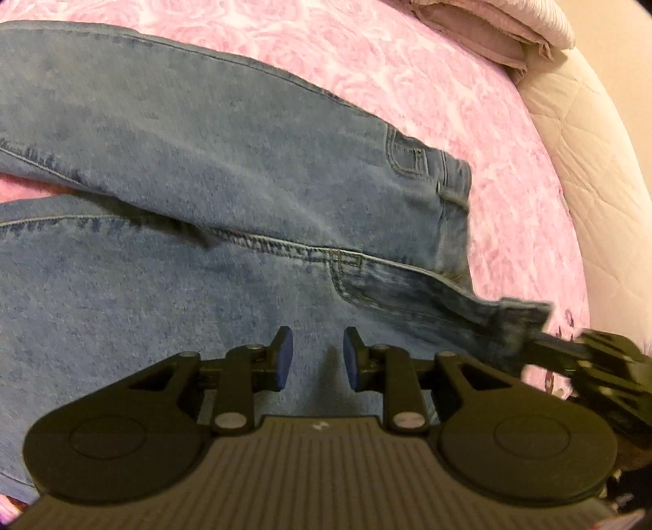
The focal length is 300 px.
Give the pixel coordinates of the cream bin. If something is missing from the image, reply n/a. n/a
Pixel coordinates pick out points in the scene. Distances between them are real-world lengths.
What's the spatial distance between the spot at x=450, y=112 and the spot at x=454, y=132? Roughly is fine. Around 42 mm.
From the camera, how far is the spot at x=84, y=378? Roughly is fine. That's 132 mm.
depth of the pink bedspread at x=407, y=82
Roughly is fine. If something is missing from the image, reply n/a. I'd estimate 364 mm.
